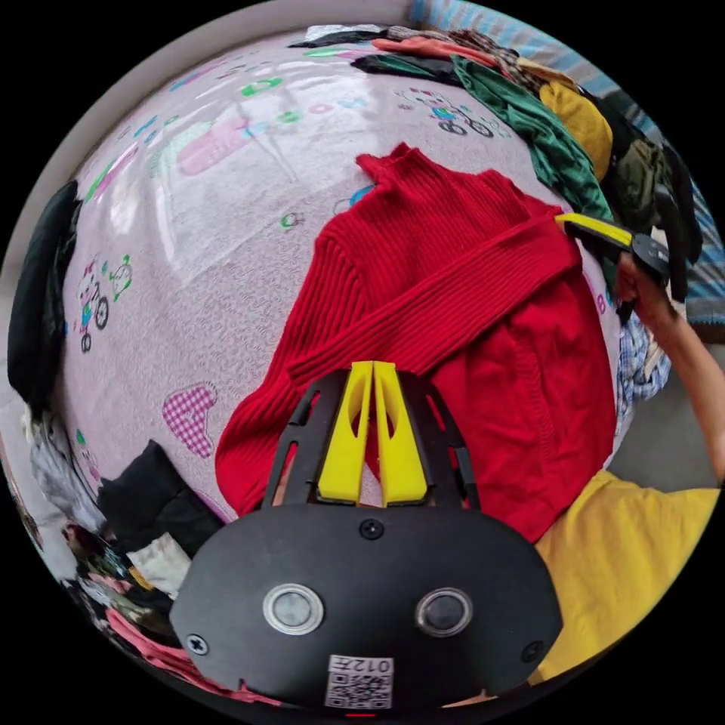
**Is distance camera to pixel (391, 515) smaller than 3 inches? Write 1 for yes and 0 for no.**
1

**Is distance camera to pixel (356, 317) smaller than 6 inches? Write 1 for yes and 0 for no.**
0

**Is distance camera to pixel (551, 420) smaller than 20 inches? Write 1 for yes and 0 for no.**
1

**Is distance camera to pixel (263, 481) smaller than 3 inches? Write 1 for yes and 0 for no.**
0

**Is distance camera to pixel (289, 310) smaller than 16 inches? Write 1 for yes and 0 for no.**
1

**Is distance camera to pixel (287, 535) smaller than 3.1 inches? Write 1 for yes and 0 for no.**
1

